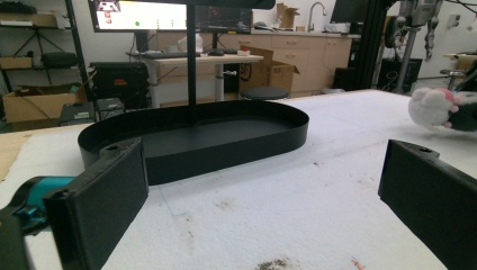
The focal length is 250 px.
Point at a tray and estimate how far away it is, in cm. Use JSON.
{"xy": [194, 140], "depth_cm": 33.7}
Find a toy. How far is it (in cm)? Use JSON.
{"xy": [430, 106], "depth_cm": 34.4}
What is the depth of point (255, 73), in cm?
247.0
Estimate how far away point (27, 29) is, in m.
2.36
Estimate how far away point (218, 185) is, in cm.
23.8
